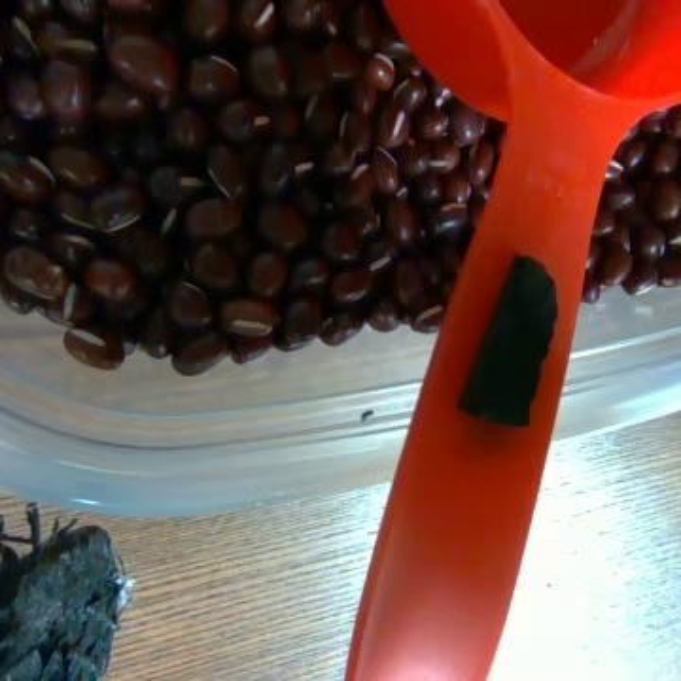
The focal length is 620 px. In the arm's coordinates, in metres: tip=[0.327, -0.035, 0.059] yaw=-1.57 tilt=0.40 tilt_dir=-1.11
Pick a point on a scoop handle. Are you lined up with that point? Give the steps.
Scoop handle: at (468, 479)
Going straight down, the gripper lands at: (325, 411)
Gap right in the picture ≈ -0.002 m
Gap up in the picture ≈ 0.025 m, ignoring height (the point only appears below the landing spot because of the viewpoint)
Picture right, in the arm's axes = (cos(yaw), sin(yaw)) = (cos(-1.57), sin(-1.57)) = (0.001, -1.000)
Picture up, in the arm's axes = (-sin(yaw), cos(yaw)) = (1.000, 0.001)
Move = gap right * picture right + gap up * picture up = -0.002 * (0.001, -1.000) + 0.025 * (1.000, 0.001) = (0.025, 0.002) m
Goal = tip + move = (0.327, -0.035) + (0.025, 0.002) = (0.352, -0.033) m
Length of the move = sqrt(0.025^2 + 0.002^2) = 0.025 m
Lined up (within 0.02 m)? 0.025 >= 0.02, so no
